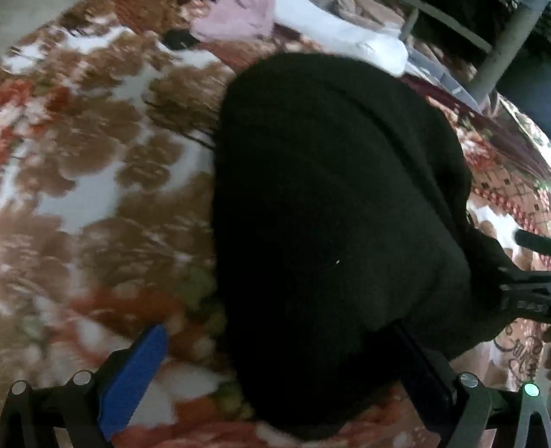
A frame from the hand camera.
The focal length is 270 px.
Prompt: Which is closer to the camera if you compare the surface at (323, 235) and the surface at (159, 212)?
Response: the surface at (323, 235)

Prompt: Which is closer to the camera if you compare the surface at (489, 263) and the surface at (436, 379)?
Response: the surface at (436, 379)

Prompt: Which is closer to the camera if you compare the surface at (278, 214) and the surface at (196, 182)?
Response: the surface at (278, 214)

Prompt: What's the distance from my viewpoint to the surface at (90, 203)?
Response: 24.6 centimeters

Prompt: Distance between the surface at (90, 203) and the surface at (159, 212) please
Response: 9.0 centimeters

